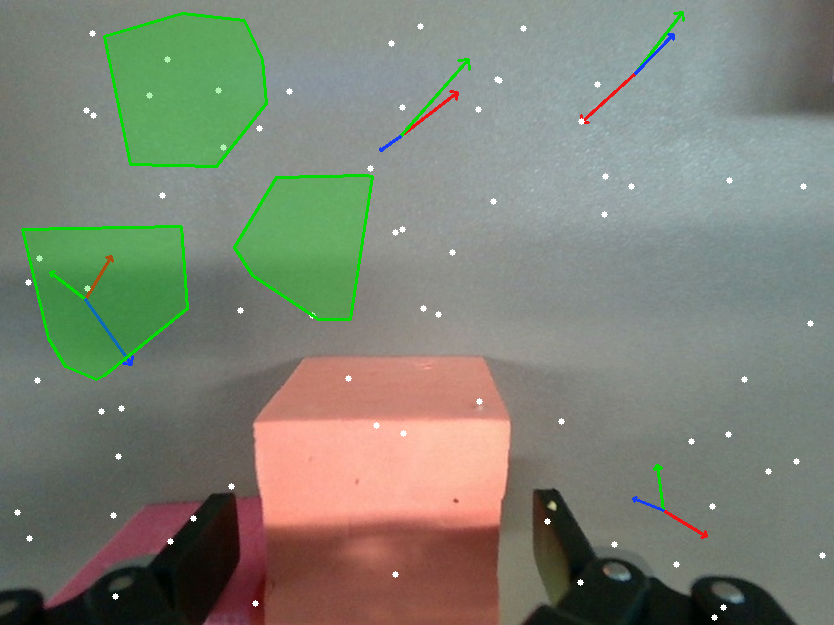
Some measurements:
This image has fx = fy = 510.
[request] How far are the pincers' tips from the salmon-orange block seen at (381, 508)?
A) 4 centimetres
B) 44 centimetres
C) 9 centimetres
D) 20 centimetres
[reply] A
